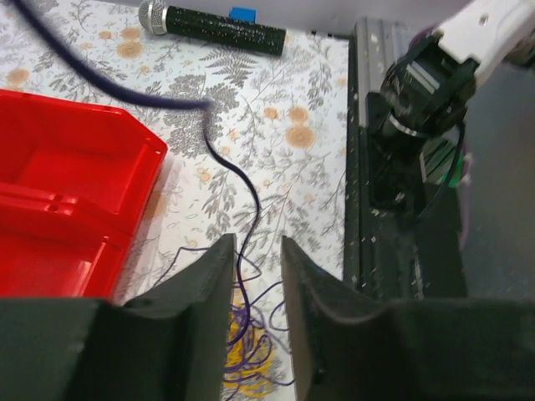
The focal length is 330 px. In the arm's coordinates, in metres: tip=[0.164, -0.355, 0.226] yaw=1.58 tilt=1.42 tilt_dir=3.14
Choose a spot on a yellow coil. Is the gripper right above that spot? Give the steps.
Yellow coil: pixel (257, 388)
Going straight down, the gripper lands at: (243, 328)
Error right in the picture ≈ 0.015 m
Error up in the picture ≈ -0.052 m
Picture right, in the arm's axes = (cos(yaw), sin(yaw)) = (cos(1.58), sin(1.58)) = (-0.009, 1.000)
Picture up, in the arm's axes = (-sin(yaw), cos(yaw)) = (-1.000, -0.009)
Move = error right · picture right + error up · picture up = 0.015 · (-0.009, 1.000) + (-0.052) · (-1.000, -0.009) = (0.052, 0.015) m
Target = tip + move = (0.164, -0.355) + (0.052, 0.015) = (0.216, -0.340) m
Length of the move = √(0.052² + 0.015²) = 0.054 m
Lined up (within 0.02 m)? 0.054 ≥ 0.02, so no
